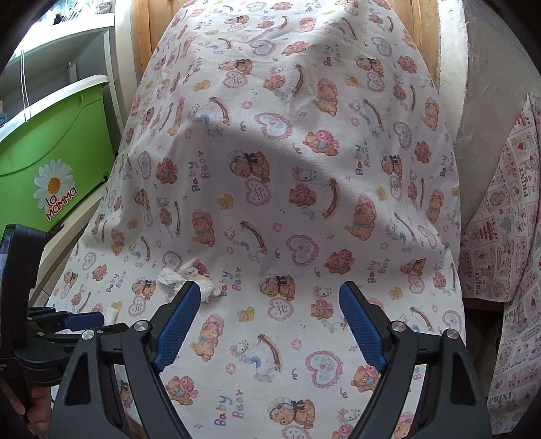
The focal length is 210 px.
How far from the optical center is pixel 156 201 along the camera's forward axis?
0.223 metres

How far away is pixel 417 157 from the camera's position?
0.208 metres

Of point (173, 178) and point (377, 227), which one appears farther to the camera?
point (173, 178)

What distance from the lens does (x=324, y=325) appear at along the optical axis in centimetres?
17.7

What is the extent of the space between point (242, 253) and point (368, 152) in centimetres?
16.9

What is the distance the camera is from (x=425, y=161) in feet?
0.690

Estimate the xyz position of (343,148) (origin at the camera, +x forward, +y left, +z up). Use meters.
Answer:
(0.167, -0.065, 0.071)

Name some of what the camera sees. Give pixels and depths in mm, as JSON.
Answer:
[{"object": "tube", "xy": [110, 312], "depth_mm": 181}]

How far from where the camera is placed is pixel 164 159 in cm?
19.1

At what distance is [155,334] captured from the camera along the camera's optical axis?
6.4 cm

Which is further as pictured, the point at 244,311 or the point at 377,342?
the point at 244,311

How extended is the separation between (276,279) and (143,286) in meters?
0.163

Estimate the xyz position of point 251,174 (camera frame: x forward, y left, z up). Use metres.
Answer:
(0.177, 0.016, 0.047)

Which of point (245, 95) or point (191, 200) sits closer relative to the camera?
point (245, 95)

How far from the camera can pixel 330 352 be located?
0.511 ft

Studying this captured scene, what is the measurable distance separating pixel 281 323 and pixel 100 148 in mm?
539

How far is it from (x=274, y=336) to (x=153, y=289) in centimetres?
15.0

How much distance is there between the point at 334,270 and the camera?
213 millimetres
